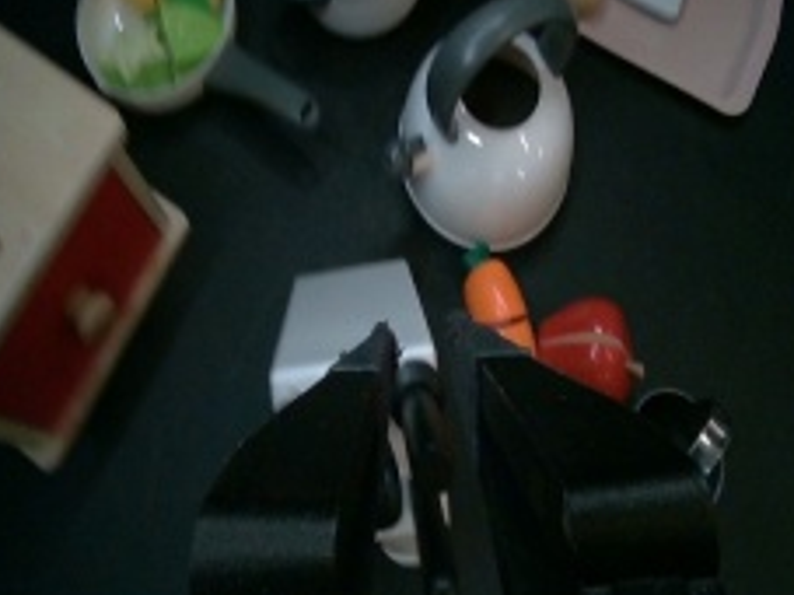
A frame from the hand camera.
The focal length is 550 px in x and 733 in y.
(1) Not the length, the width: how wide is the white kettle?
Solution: Roughly 11.4 centimetres.
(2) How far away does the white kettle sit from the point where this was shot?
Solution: Roughly 35.0 centimetres.
